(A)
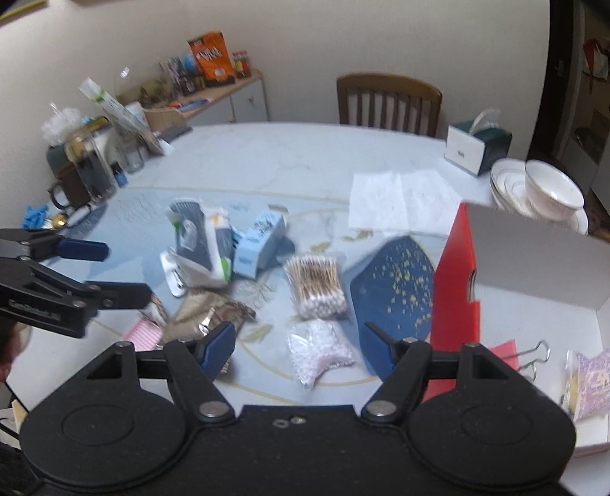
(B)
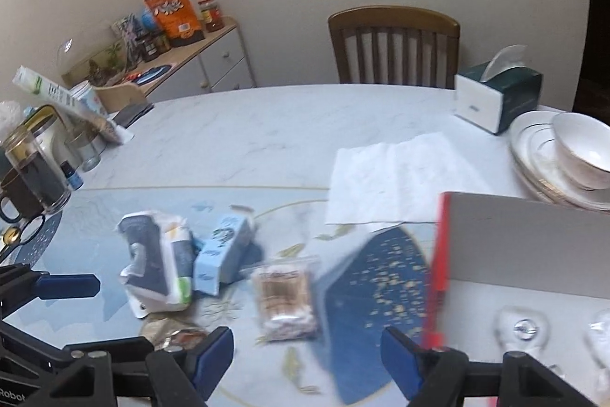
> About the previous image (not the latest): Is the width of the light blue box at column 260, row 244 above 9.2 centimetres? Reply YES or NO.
NO
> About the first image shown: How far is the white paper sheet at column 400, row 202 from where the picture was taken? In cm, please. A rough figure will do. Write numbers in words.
thirty-eight centimetres
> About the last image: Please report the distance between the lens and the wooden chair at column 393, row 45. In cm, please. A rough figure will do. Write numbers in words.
one hundred centimetres
